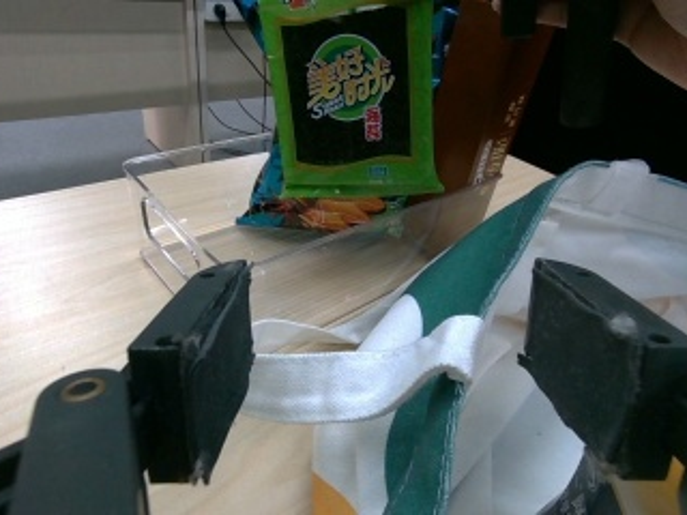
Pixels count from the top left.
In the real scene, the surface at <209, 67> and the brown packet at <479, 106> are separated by 147 cm, point to point.
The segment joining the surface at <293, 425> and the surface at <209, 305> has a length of 20 cm.
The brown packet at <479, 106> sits 33 cm from the camera.
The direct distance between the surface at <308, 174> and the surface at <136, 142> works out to 204 cm.
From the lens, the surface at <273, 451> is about 24 cm away.
